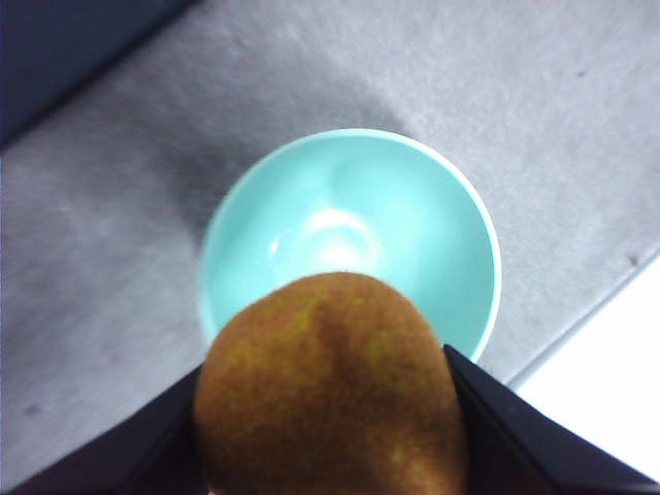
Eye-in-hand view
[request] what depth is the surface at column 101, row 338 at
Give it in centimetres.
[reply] 22.5 centimeters.
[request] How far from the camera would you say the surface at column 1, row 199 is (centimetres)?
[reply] 21.5 centimeters.
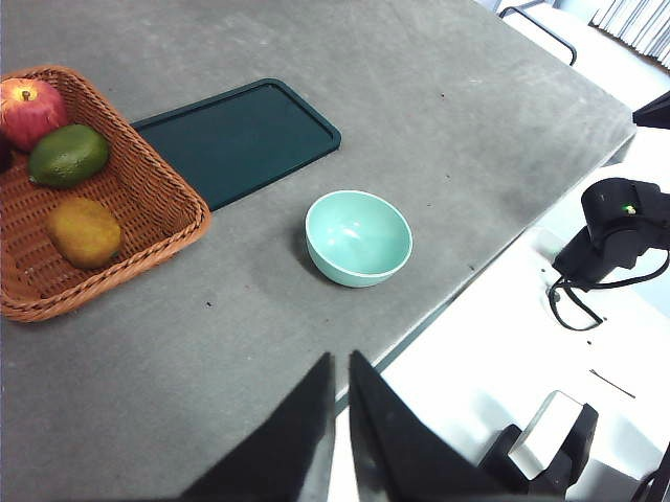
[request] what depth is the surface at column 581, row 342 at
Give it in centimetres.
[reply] 55.8 centimeters.
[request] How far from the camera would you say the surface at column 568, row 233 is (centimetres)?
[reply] 67.5 centimeters.
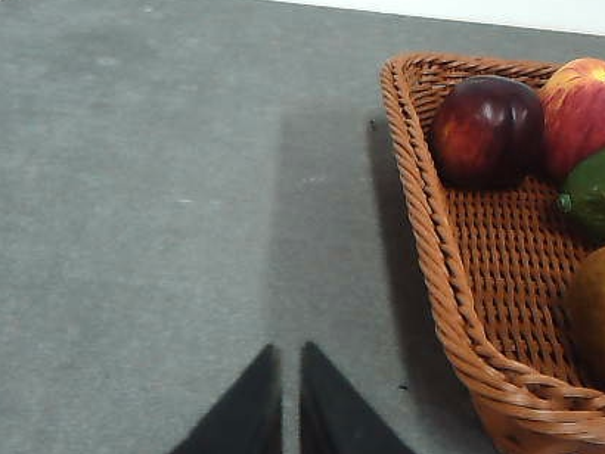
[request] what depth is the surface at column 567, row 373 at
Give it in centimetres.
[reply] 27.7 centimeters.
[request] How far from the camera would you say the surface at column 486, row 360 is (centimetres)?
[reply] 20.6 centimeters.
